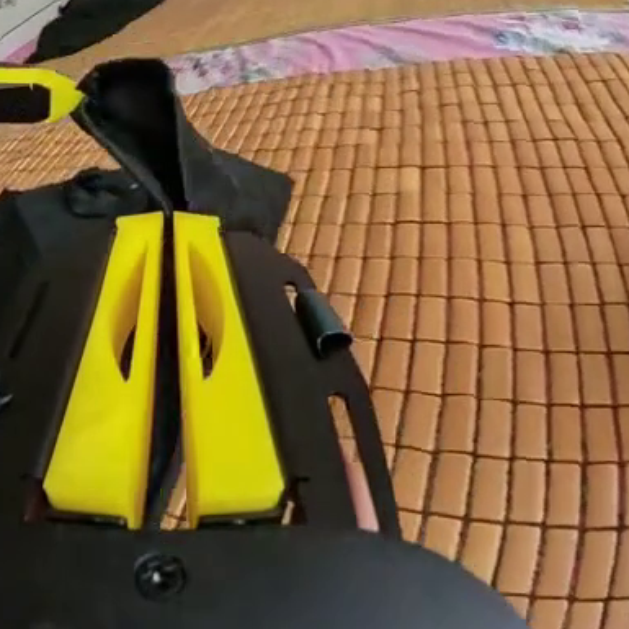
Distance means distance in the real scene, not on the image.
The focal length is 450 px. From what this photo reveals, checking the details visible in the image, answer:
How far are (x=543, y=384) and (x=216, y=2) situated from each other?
1.202 metres

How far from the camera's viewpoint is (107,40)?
1048mm

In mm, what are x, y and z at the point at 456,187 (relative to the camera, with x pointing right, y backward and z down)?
(141, -432, -115)

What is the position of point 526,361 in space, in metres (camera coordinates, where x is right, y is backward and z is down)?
(0.150, -0.318, 0.037)

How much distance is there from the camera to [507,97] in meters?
0.507

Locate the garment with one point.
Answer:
(144, 120)

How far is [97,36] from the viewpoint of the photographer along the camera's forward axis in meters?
1.076

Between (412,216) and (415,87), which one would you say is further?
(415,87)

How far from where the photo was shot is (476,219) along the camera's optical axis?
1.321ft

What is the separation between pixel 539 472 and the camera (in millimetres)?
272

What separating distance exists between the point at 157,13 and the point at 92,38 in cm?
21.8

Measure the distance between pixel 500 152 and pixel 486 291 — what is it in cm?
18.0

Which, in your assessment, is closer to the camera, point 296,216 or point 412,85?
point 296,216

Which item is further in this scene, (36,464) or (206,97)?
(206,97)

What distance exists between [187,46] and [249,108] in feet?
1.344

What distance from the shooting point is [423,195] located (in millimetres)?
433

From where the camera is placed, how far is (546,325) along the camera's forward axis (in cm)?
33.1

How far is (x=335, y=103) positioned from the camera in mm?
565
